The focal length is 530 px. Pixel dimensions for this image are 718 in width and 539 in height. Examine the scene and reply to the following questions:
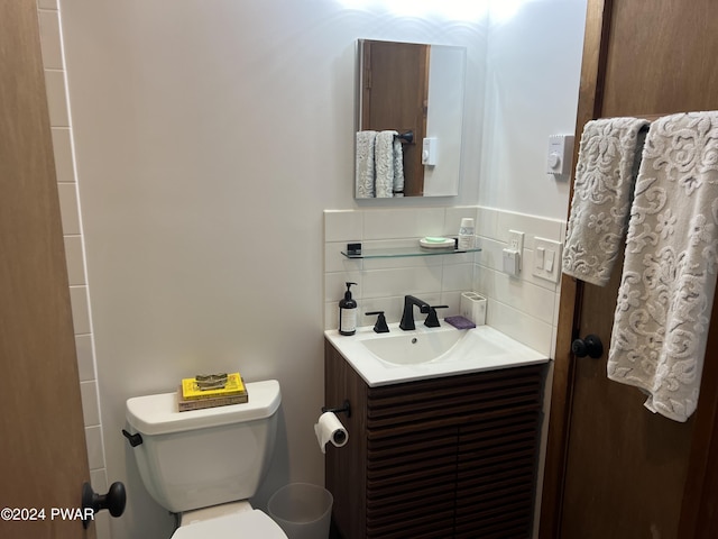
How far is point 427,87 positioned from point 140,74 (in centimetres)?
97

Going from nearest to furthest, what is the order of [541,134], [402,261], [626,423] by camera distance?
[626,423], [541,134], [402,261]

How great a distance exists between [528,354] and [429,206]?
26.2 inches

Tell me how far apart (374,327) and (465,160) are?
2.42ft

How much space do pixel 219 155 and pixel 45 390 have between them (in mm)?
1199

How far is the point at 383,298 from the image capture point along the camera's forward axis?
2047 mm

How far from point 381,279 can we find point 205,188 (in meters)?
0.72

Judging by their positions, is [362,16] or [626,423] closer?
[626,423]

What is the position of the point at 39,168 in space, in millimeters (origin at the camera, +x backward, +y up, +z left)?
(-687, 130, 414)

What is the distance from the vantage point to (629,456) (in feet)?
4.70

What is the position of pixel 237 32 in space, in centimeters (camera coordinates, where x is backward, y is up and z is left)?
(-170, 76, 39)

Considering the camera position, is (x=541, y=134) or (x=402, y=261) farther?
(x=402, y=261)

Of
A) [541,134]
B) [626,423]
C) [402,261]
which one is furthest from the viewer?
[402,261]

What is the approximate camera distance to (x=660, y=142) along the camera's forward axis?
113 cm

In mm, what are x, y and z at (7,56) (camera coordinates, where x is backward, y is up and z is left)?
(-594, 239, 395)

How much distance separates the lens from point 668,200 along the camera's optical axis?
3.67 feet

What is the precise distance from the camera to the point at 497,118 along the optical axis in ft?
6.42

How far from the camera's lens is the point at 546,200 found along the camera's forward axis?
1.72 meters

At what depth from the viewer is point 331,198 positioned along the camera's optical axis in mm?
1916

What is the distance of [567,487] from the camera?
66.7 inches

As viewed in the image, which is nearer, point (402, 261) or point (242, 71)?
point (242, 71)

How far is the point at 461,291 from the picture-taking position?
216cm

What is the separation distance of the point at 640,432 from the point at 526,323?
53cm
